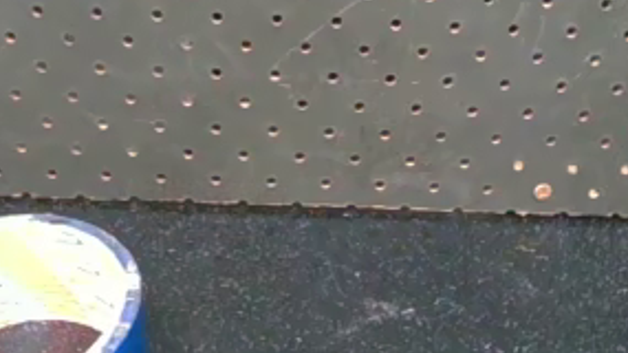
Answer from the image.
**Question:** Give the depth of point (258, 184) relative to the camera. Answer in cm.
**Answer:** 34.0

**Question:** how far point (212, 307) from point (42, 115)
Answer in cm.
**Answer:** 11.8

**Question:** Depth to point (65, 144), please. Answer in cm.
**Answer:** 32.9

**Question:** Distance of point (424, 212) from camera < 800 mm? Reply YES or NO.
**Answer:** YES

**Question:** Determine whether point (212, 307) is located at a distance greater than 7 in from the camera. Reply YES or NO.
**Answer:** YES

